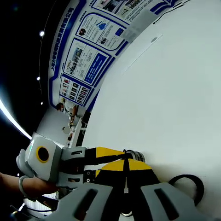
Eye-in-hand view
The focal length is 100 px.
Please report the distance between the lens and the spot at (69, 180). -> 122 millimetres.
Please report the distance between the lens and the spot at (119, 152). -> 142 millimetres.
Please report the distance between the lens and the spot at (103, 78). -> 2662 millimetres.
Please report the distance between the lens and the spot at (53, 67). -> 2553 millimetres.
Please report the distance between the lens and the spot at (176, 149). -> 88 millimetres.
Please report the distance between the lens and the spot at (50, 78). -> 2907 millimetres.
